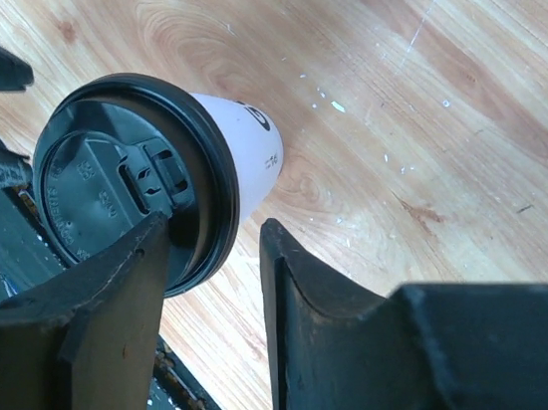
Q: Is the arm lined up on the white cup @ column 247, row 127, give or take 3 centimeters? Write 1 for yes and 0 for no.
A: 1
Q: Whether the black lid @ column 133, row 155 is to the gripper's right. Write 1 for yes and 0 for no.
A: 0
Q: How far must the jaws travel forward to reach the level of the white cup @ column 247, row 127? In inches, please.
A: 2.4 inches
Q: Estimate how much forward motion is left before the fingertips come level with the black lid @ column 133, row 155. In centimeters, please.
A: 1.9 centimeters
